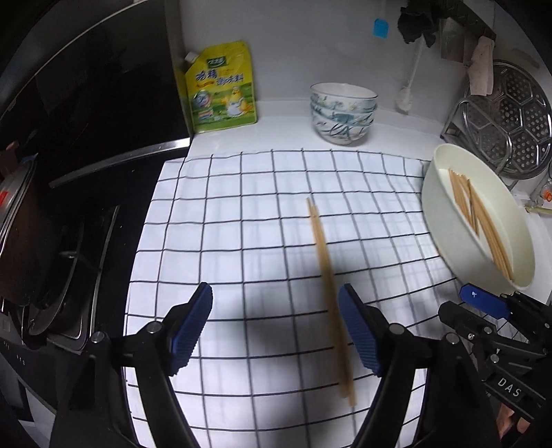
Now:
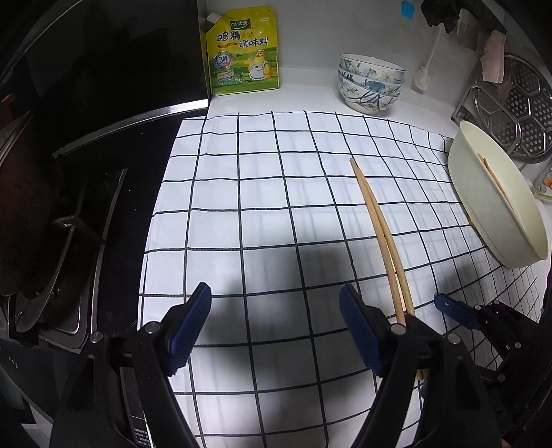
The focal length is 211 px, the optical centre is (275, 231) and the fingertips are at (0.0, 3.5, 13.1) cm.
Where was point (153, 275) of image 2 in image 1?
[134, 300]
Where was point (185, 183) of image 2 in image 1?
[161, 226]
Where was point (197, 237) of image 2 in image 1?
[167, 273]
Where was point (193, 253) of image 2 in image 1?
[163, 285]
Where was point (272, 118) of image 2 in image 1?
[240, 159]
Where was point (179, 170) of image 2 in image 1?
[157, 213]
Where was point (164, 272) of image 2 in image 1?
[142, 299]
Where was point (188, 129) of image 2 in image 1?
[168, 173]
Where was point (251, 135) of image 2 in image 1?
[219, 179]
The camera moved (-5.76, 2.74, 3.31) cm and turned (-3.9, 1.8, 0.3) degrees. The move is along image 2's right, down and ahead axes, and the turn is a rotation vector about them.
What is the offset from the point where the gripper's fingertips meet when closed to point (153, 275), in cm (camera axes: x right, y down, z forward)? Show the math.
Match in image 1: (134, 300)
Lens distortion: too large to triangulate
Depth by eye: about 15.0 cm
Right of the camera: about -10.0 cm
Down from the camera: about 3.6 cm
From the fingertips = (right, down, depth) - fingertips = (-10.0, 3.6, 15.0) - (0.0, 3.5, 13.1) = (-10.0, 0.1, 1.9) cm
Would the fingertips close on that exact spot? no
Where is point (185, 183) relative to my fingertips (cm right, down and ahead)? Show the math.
Match in image 1: (161, 226)
Lens distortion: too large to triangulate
Depth by eye: about 19.7 cm
Right of the camera: about -9.1 cm
Down from the camera: about -4.9 cm
From the fingertips = (right, down, depth) - fingertips = (-9.1, -4.9, 19.7) - (0.0, 3.5, 13.1) = (-9.1, -8.4, 6.6) cm
Would the fingertips close on that exact spot? no
